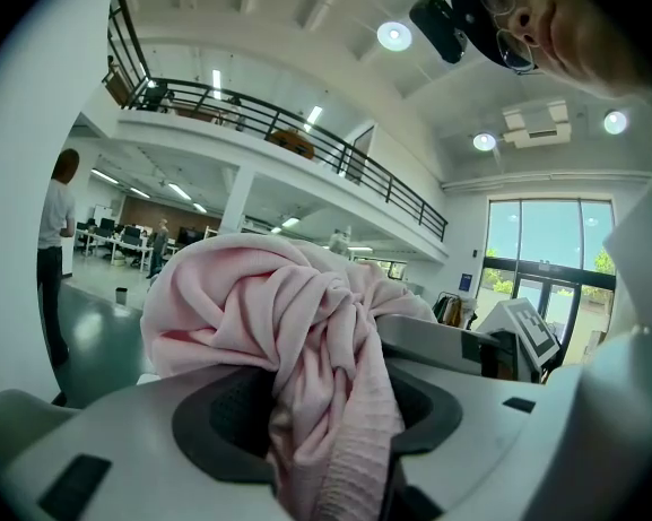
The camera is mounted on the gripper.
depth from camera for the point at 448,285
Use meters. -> 4.17
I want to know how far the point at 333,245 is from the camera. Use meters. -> 3.04
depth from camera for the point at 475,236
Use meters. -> 3.91
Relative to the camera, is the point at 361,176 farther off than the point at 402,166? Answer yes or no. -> no
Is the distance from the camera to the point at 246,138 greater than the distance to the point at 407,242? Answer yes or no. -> no
